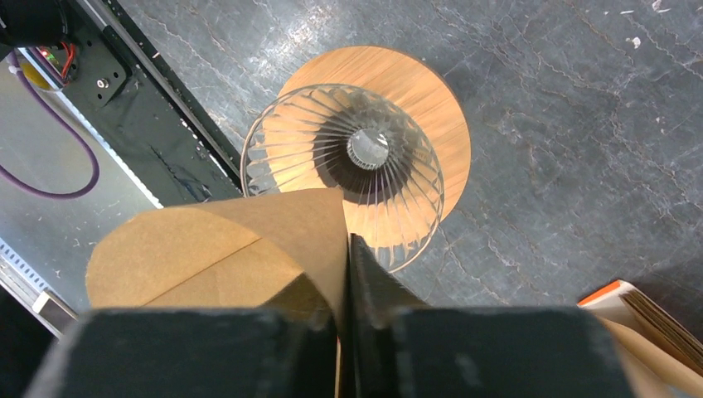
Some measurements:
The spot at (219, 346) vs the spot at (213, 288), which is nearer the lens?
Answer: The spot at (219, 346).
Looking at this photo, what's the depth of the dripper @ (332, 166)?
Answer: 0.220 metres.
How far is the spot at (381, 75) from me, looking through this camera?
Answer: Roughly 0.184 metres.
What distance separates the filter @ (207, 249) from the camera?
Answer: I'd say 0.140 metres.
